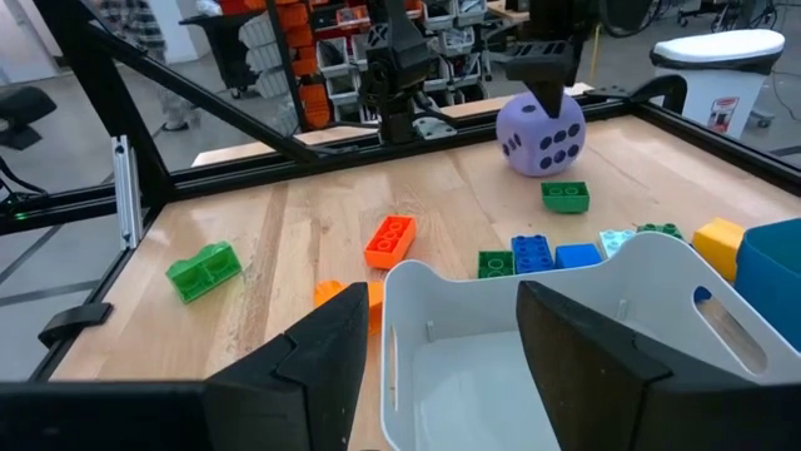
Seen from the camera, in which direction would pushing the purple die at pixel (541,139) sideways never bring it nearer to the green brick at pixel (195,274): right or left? right
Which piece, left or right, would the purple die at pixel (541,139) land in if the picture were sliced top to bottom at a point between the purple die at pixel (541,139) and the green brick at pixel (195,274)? right
